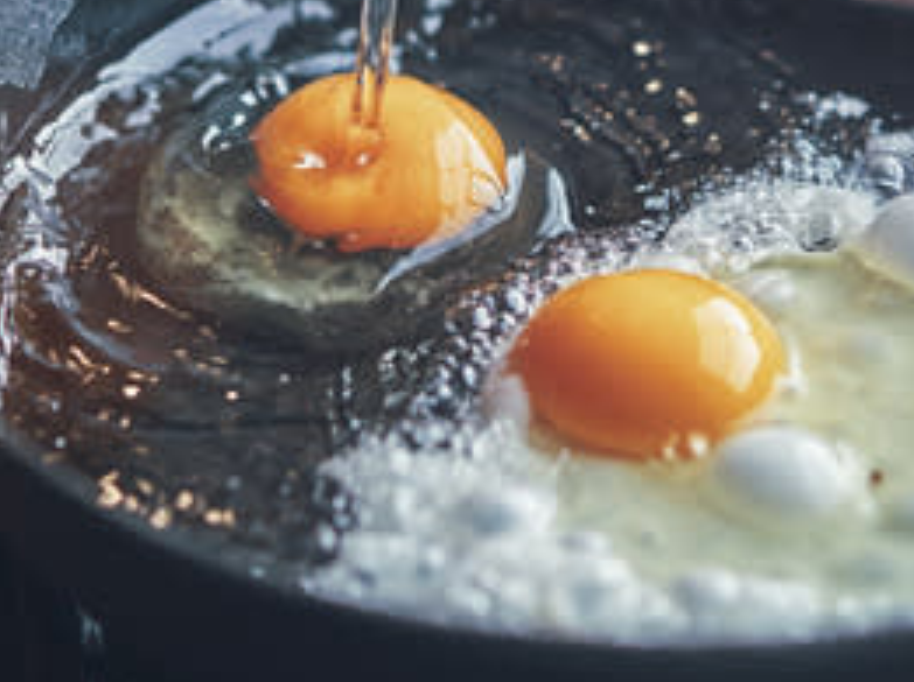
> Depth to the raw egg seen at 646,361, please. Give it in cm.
52.0 cm
